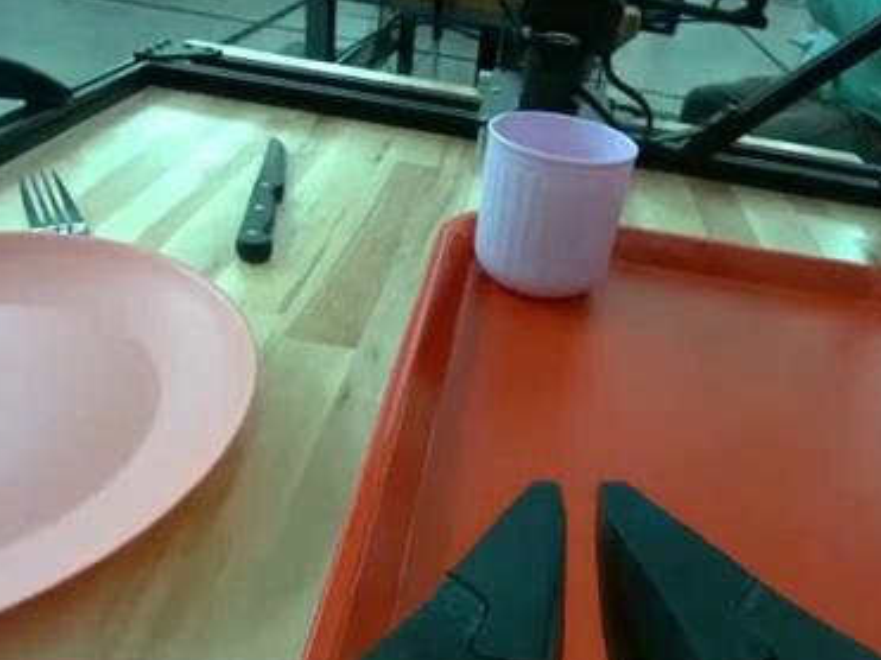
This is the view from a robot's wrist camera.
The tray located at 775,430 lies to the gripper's right.
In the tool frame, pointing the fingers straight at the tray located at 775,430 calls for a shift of 0.12 meters to the right and 0.10 meters down.
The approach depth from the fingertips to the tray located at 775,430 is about 0.27 meters.
